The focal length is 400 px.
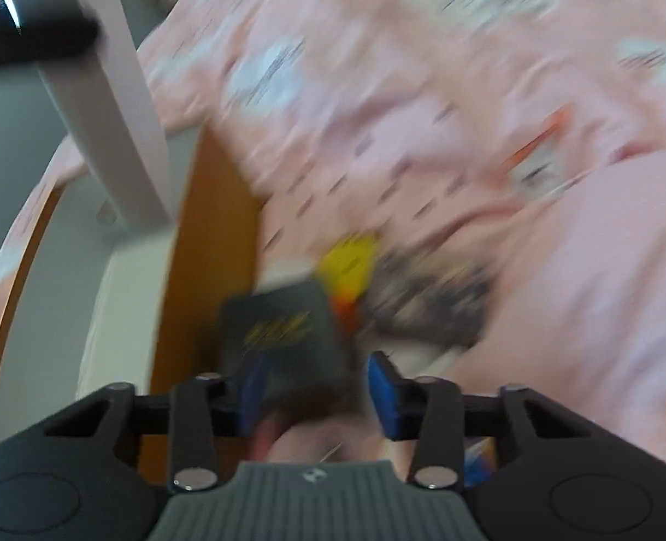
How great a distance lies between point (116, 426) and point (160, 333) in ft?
0.539

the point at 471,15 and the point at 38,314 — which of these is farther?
the point at 471,15

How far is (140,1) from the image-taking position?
5.497 feet

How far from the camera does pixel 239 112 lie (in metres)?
0.529

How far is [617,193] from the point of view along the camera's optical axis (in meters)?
0.212

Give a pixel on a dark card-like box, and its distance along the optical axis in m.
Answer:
(289, 338), 0.212 m

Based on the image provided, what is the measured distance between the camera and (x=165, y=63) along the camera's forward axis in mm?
712

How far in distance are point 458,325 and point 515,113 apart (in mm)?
214

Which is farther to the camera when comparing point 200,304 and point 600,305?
point 200,304

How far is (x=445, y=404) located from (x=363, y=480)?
0.038 m

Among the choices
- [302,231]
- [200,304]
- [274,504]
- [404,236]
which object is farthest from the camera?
[302,231]

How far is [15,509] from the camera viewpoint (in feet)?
0.123

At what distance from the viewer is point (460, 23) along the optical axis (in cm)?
43.7

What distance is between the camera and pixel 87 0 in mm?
85

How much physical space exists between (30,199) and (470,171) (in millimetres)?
759

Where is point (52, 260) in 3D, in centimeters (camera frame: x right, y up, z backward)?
(-29.8, 0.9, -36.1)

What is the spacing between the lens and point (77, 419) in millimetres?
68

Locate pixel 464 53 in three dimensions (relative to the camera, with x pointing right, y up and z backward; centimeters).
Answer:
(14.9, 24.1, -39.3)
